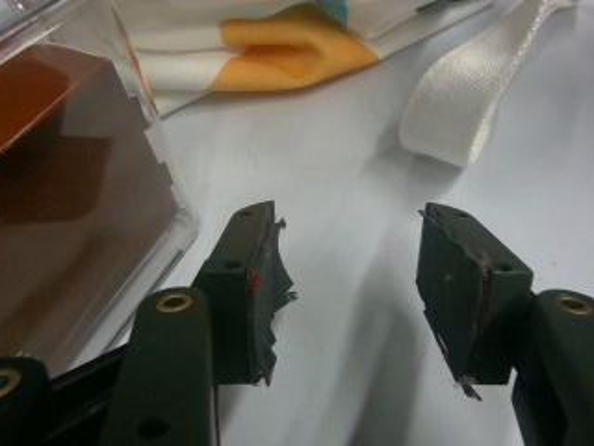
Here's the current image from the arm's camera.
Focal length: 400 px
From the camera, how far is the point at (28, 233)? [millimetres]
roughly 84 millimeters
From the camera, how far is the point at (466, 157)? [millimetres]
roughly 122 millimeters
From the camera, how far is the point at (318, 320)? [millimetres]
roughly 116 millimeters
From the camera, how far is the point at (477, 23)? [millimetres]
roughly 200 millimeters
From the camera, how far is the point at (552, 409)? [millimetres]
roughly 59 millimeters
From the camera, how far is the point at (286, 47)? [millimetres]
roughly 160 millimeters
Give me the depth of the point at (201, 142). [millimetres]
roughly 158 millimeters
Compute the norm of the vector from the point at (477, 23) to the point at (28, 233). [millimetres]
roughly 213 millimeters
